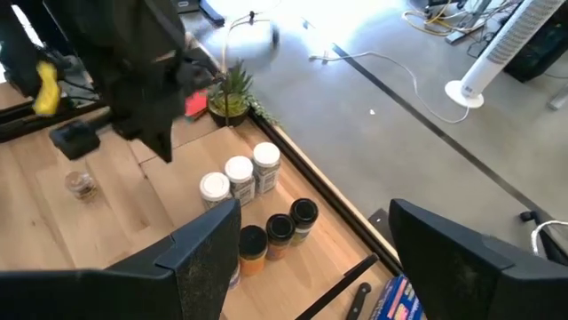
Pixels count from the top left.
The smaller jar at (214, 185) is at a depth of 17.5in.
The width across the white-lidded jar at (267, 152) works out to 1.6in.
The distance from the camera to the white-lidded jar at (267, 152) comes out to 19.4in.
